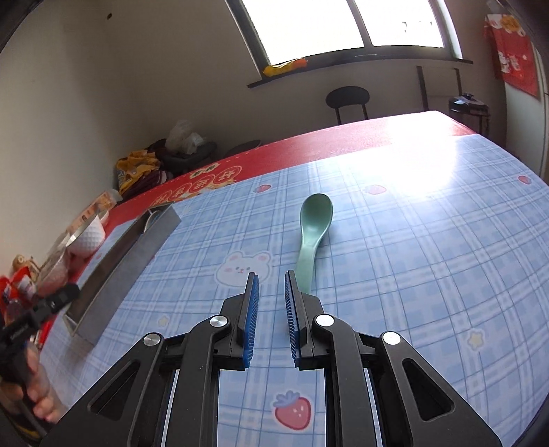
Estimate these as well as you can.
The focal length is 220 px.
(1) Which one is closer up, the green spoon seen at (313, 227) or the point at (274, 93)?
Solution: the green spoon seen at (313, 227)
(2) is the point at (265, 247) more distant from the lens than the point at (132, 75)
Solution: no
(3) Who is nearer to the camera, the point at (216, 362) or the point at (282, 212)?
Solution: the point at (216, 362)
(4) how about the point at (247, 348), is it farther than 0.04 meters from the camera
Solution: yes
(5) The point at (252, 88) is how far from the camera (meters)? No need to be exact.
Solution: 1.07 meters
